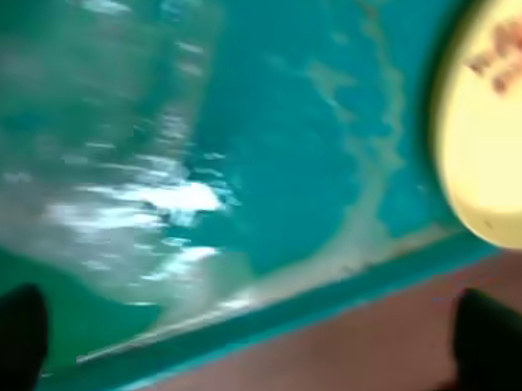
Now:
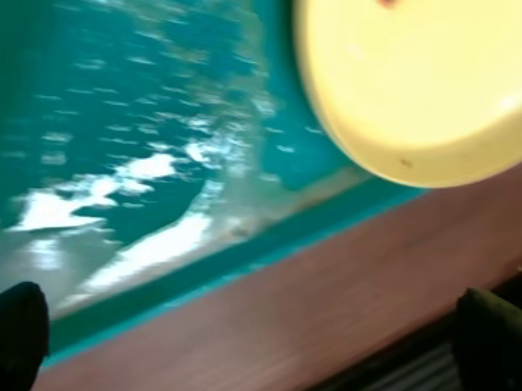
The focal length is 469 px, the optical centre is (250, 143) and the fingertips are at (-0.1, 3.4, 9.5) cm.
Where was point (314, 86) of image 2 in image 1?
[441, 150]
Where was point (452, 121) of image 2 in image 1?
out of view
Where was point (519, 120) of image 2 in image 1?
out of view
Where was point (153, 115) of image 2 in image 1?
[308, 161]
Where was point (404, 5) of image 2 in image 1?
[512, 95]
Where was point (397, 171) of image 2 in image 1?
[483, 230]
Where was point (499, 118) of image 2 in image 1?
out of view
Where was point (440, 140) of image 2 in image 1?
[517, 208]
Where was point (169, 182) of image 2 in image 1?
[306, 220]
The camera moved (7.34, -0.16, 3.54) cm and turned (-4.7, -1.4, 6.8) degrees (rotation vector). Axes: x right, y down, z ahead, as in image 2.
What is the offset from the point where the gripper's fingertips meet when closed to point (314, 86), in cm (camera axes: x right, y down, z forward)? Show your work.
Match in image 1: (441, 150)
Lens distortion: small
With the camera's turn undone = (441, 150) rotated by (4.7, 1.4, -6.8) degrees = (452, 88)
Shift in x = 452 - 314 = 138 px
Pixels from centre = 452 - 250 = 202 px
Depth = (focal length · move right - pixels from centre · move ahead) / shift = (469 · 7.34 - 202 · 3.54) / 138 = (3442.46 - 715.08) / 138 = 2727.38 / 138 = 19.8 cm
Right of the camera = (x - centre x) · depth / focal length = (314 - 250) · 19.8 / 469 = 2.7 cm
Down from the camera = (y - centre y) · depth / focal length = (86 - 143) · 19.8 / 469 = -2.4 cm
From the fingertips = (right, down, depth) - fingertips = (2.7, -2.4, 19.8) - (-0.1, 3.4, 9.5) = (2.8, -5.8, 10.3) cm
Between the fingers? no
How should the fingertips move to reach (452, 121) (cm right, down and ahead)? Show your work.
Match in image 1: out of view, so can't triangulate
Depth ≈ 25.0 cm
Right of the camera = (x - centre x) · depth / focal length = (452 - 250) · 25.0 / 469 = 10.8 cm
Down from the camera = (y - centre y) · depth / focal length = (121 - 143) · 25.0 / 469 = -1.2 cm
From the fingertips = (right, down, depth) - fingertips = (10.8, -1.2, 25.0) - (-0.1, 3.4, 9.5) = (10.9, -4.6, 15.5) cm
Between the fingers? no
